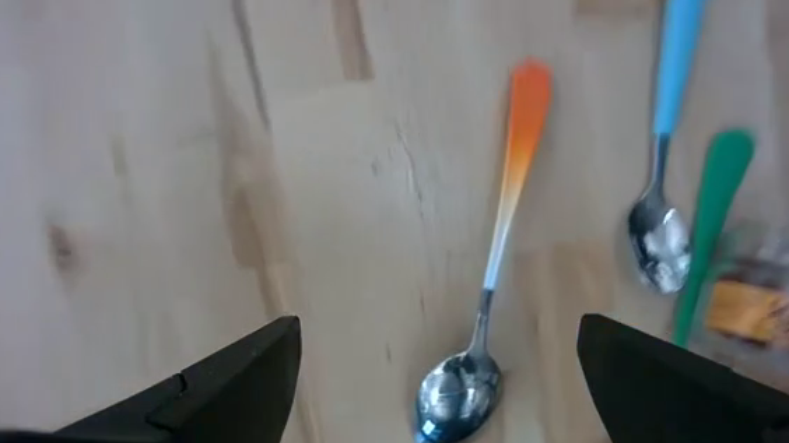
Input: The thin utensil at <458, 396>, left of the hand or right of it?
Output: right
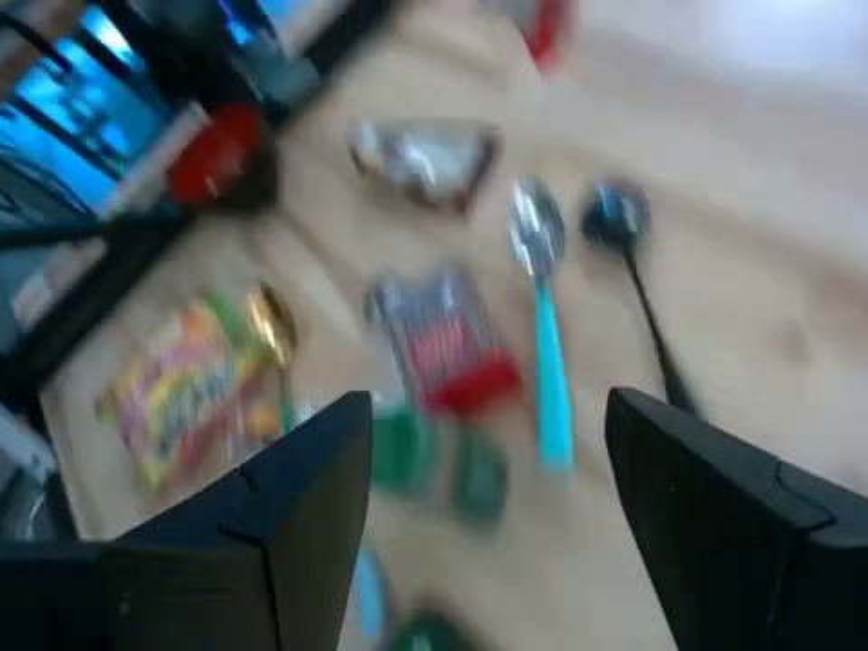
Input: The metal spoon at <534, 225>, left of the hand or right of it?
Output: right
